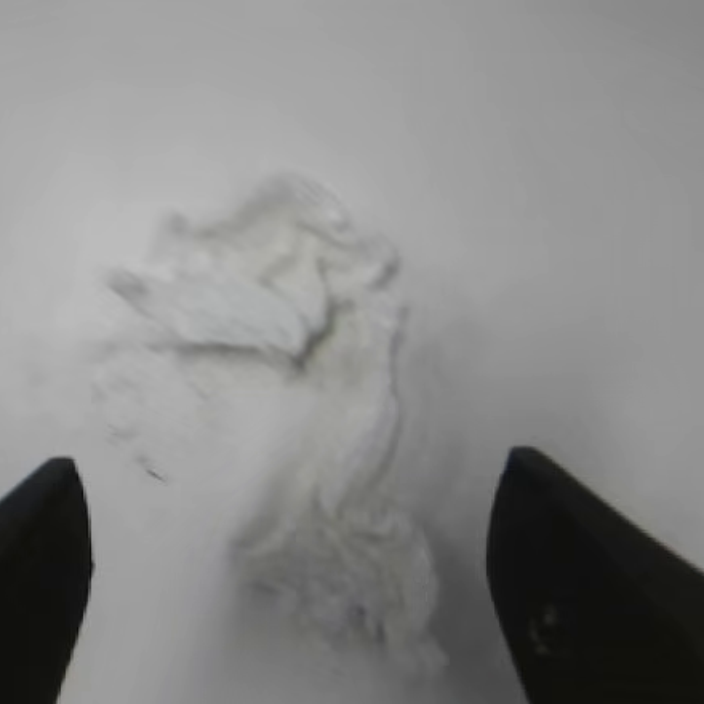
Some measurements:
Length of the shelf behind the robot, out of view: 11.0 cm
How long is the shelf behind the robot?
11.0 cm
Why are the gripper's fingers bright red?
They aren't red; they're black.
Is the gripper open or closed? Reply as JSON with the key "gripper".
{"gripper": "open"}
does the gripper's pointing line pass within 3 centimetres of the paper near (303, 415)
No.
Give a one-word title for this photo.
Crumpled
